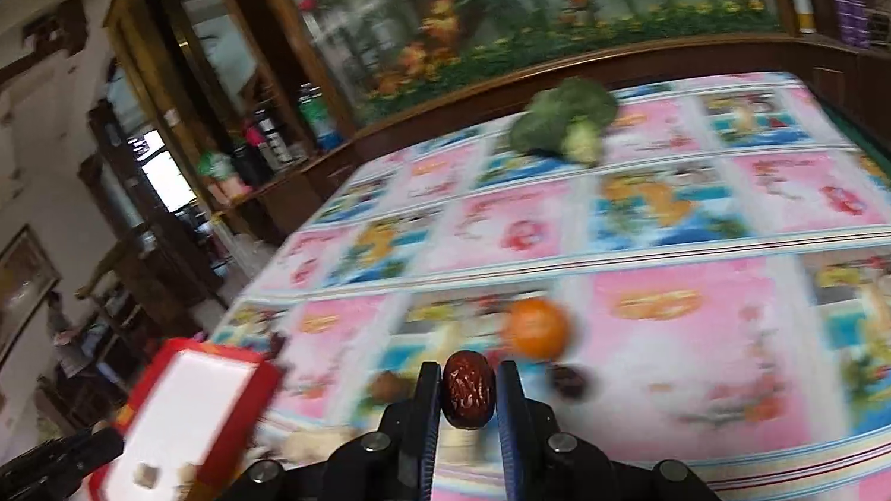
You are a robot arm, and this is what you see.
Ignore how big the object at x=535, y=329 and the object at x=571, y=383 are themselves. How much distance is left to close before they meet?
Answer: 1.2 centimeters
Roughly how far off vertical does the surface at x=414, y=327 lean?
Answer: 90°
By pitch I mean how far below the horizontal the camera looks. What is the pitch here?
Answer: 29°
